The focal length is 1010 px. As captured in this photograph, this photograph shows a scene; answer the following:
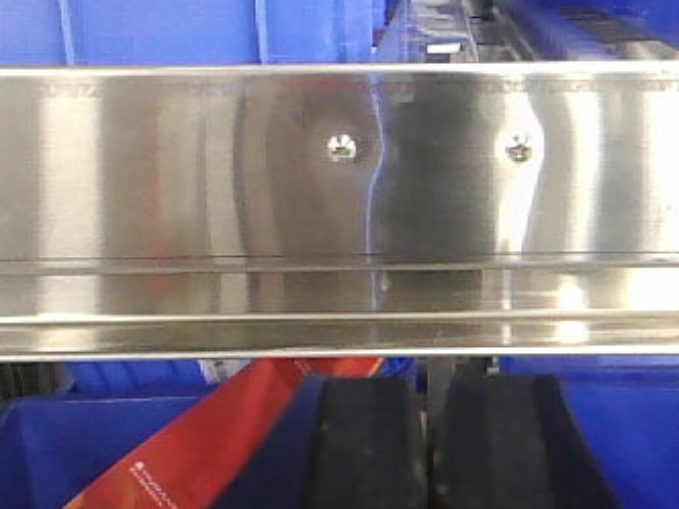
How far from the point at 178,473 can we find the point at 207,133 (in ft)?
1.66

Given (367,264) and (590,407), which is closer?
(367,264)

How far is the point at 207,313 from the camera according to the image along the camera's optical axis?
0.34m

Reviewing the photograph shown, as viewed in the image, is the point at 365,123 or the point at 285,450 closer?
the point at 285,450

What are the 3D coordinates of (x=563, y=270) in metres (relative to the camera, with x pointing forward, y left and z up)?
(0.326, -0.073, -0.006)

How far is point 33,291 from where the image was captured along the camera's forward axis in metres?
0.34

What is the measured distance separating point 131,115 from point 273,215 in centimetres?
5.4

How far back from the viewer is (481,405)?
0.10m

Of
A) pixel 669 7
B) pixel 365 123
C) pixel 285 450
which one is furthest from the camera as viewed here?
pixel 669 7

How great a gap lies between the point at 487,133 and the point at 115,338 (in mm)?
141

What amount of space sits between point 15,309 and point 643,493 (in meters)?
0.67

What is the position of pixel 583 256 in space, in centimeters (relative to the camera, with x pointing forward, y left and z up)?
(32.4, -7.9, -0.1)

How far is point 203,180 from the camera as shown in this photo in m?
0.32

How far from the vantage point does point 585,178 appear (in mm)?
315

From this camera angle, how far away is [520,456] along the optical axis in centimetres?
9.6

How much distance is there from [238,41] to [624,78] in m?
0.12

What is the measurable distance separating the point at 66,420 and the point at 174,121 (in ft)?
2.20

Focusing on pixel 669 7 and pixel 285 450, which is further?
pixel 669 7

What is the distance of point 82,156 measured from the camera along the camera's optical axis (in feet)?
1.06

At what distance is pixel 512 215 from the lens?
320mm

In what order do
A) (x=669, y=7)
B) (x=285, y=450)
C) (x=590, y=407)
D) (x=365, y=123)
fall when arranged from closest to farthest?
(x=285, y=450), (x=365, y=123), (x=669, y=7), (x=590, y=407)

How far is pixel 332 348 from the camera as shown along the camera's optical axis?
32.9 centimetres

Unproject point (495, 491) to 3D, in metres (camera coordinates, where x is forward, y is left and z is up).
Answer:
(0.091, -0.014, -0.021)
